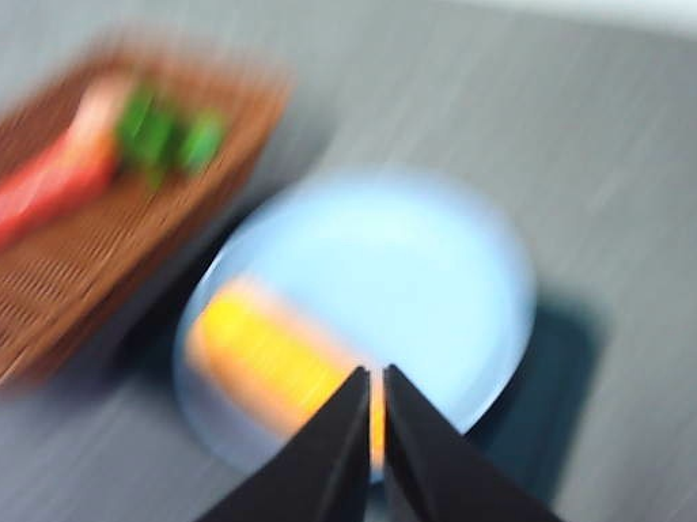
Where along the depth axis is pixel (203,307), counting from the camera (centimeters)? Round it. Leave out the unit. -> 39
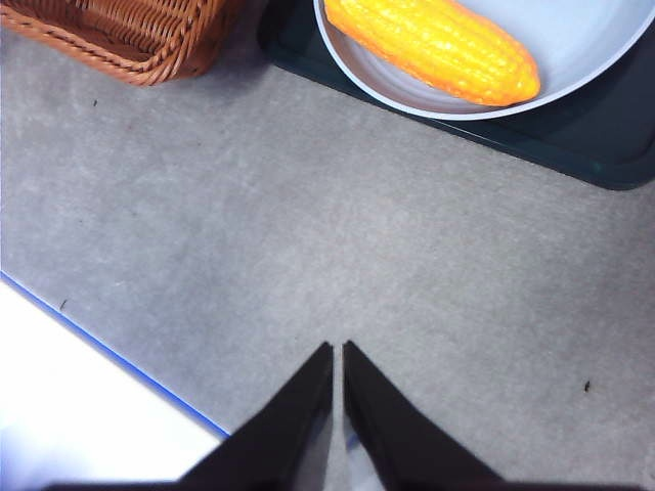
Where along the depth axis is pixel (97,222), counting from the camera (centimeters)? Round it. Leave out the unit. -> 35
